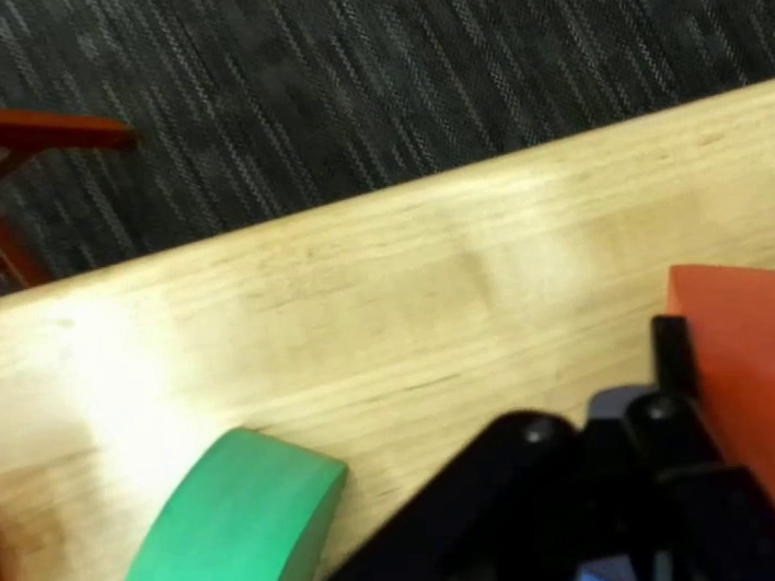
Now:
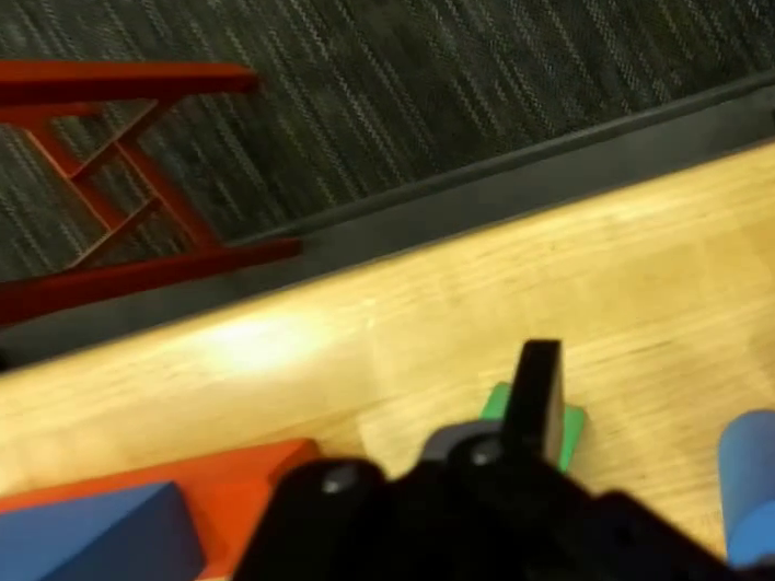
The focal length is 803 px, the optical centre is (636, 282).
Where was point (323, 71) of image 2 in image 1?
[207, 130]
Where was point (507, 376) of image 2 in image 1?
[248, 420]
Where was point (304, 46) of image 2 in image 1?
[188, 103]
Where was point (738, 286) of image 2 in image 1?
[541, 304]
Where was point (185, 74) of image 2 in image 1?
[44, 124]
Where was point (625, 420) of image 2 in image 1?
[400, 476]
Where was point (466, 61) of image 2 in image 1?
[363, 124]
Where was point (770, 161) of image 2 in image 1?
[577, 151]
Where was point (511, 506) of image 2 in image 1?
on the gripper
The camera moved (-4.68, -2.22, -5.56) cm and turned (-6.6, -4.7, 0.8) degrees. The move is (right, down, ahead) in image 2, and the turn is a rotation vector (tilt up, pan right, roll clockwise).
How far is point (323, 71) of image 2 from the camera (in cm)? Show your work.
In image 1: (207, 130)
Lens distortion: small
With the camera's turn undone = (207, 130) rotated by (6.6, 4.7, -0.8) degrees = (275, 45)
Shift in x = 275 - 323 = -48 px
Pixels from centre = 275 - 636 = -361 px
Depth = (focal length · move right - pixels from centre · move ahead) / shift = (803 · (-4.68) - (-361) · (-5.56)) / (-48) = (-3758.04 - 2007.16) / (-48) = -5765.2 / (-48) = 120.1 cm
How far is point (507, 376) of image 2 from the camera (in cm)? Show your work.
In image 1: (248, 420)
Lens distortion: small
With the camera's turn undone = (248, 420) rotated by (6.6, 4.7, -0.8) degrees = (332, 328)
Shift in x = 332 - 507 = -175 px
Pixels from centre = 332 - 636 = -304 px
Depth = (focal length · move right - pixels from centre · move ahead) / shift = (803 · (-4.68) - (-304) · (-5.56)) / (-175) = (-3758.04 - 1690.24) / (-175) = -5448.28 / (-175) = 31.1 cm
